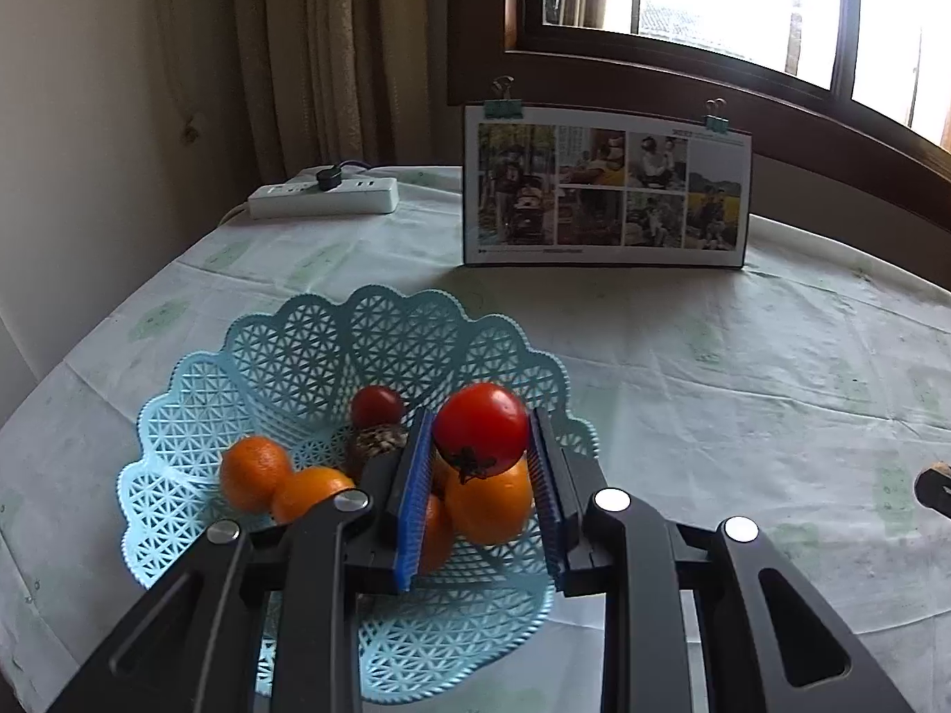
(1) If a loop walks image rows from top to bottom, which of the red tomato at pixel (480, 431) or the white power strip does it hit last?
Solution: the red tomato
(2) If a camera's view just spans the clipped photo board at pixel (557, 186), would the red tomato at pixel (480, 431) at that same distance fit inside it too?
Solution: yes
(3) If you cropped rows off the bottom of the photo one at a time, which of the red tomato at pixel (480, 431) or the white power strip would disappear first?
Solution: the red tomato
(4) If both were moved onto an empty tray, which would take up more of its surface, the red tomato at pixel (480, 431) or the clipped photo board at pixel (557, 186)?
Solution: the clipped photo board
